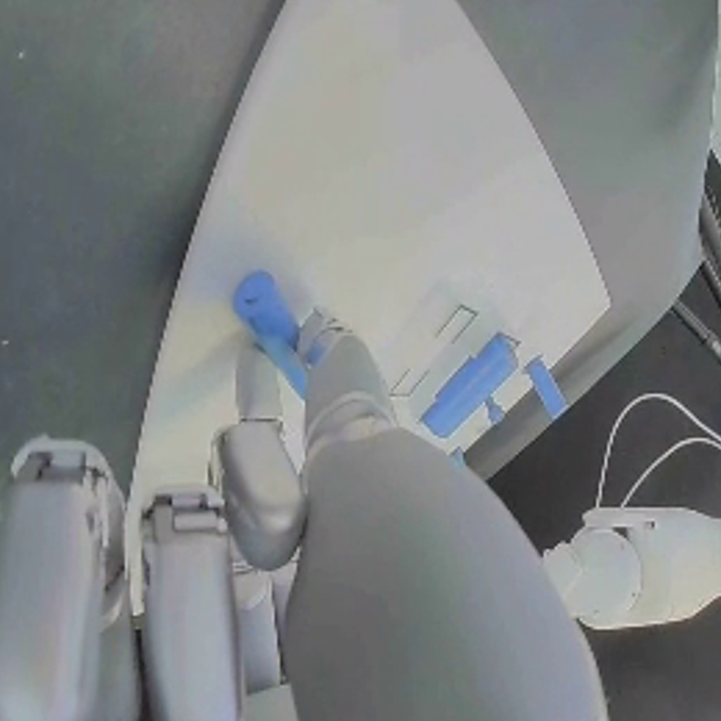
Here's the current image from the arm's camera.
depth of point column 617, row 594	31.4 centimetres
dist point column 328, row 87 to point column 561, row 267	18.9 centimetres
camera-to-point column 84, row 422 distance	11.3 centimetres
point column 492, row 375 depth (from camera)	19.6 centimetres
